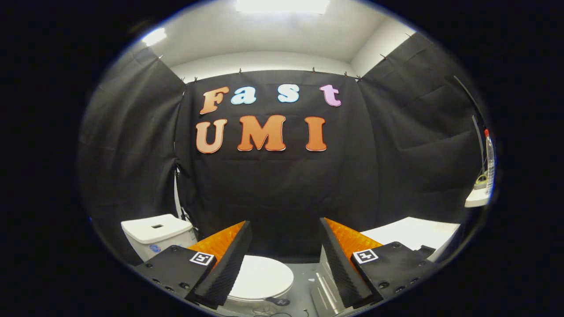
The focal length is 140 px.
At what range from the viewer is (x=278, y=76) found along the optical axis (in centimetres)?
118.1

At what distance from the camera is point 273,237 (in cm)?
104.0

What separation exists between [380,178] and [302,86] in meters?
1.21

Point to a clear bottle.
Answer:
[489, 158]

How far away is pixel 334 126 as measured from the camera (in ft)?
3.71

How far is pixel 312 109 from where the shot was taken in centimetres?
114.6

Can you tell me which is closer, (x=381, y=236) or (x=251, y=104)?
(x=381, y=236)

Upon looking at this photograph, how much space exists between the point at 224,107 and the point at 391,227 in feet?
5.33

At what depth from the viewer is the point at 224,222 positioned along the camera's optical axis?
1056 mm

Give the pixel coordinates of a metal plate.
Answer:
[324,290]

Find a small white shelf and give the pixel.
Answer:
[478,198]

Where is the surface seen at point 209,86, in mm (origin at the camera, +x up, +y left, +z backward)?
(936, 830, -1166)

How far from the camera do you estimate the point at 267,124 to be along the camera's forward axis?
3.677 feet

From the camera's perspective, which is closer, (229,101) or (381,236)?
(381,236)

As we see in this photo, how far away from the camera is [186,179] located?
1.08m

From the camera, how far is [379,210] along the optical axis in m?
1.02

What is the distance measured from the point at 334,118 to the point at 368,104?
47.7 centimetres

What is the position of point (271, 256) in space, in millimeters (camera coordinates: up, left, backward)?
(-1018, 135, -1025)

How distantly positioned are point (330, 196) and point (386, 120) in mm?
928
